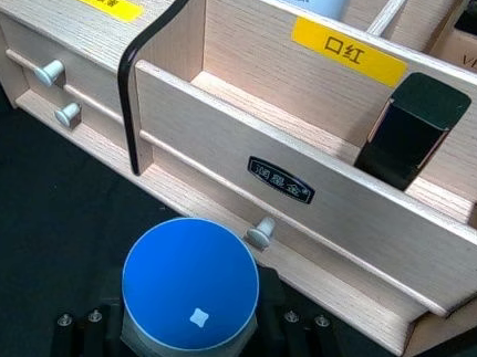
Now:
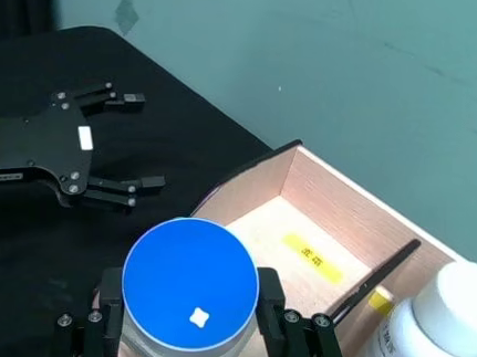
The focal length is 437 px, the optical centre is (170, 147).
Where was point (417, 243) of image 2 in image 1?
out of view
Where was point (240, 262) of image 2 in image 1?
moved
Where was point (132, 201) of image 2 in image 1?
out of view
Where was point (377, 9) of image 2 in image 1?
out of view
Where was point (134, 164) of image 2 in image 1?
out of view
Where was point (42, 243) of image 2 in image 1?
out of view
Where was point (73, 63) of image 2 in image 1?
out of view
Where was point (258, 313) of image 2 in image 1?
on the gripper
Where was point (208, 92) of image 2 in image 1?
out of view
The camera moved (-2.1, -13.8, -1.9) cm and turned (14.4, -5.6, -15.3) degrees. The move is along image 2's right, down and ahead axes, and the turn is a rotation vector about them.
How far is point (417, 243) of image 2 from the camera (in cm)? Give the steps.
Same point in image 1: out of view, so can't triangulate
Depth ≈ 28.1 cm
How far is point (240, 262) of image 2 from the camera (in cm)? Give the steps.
Same point in image 1: it moved, so can't triangulate
Depth ≈ 15.0 cm
